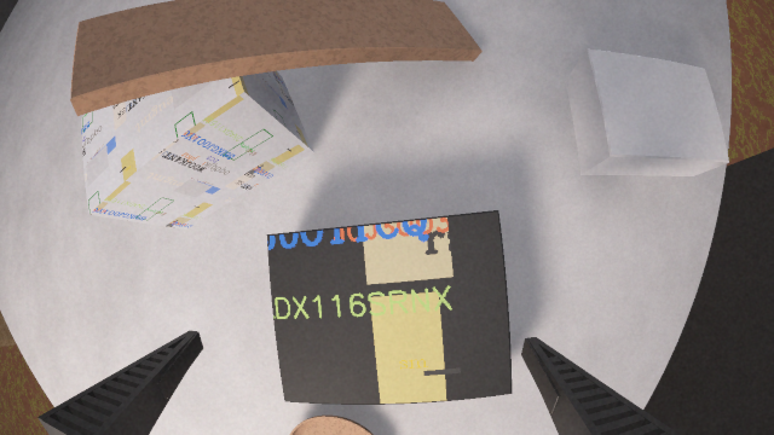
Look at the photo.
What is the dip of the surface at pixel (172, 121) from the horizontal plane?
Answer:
0 degrees
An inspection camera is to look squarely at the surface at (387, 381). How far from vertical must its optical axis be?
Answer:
0 degrees
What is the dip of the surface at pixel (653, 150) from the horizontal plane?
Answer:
3 degrees
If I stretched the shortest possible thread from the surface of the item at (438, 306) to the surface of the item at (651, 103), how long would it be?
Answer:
0.056 m
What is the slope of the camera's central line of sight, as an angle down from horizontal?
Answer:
79 degrees
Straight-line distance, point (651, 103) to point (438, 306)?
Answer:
0.137 m
